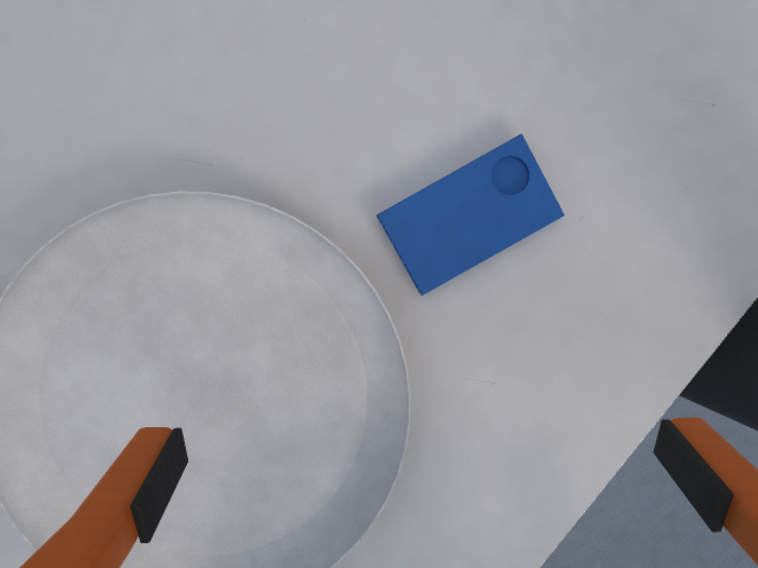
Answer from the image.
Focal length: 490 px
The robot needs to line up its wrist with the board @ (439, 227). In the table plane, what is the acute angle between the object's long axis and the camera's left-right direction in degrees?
29
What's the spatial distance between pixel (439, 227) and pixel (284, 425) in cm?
14
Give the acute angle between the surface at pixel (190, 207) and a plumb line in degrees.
55
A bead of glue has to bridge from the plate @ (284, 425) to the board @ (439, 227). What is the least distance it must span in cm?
2
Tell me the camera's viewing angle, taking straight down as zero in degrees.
4
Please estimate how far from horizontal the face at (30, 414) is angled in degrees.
21
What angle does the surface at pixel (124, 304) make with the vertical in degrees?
90
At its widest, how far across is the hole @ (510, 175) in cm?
2
